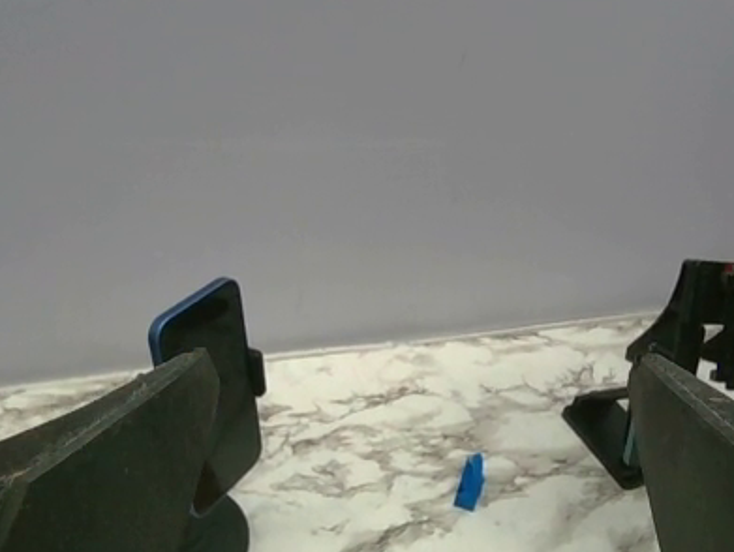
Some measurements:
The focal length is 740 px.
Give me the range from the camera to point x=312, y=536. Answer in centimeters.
Its depth is about 61.2 centimeters.
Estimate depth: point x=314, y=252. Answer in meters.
I'd say 0.746 meters.
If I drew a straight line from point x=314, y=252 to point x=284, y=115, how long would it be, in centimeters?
Around 14.9 centimeters, point to point.
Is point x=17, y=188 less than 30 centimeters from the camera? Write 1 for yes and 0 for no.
0
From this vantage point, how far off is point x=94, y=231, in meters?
0.666 meters, roughly.
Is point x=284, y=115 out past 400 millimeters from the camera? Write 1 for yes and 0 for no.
1
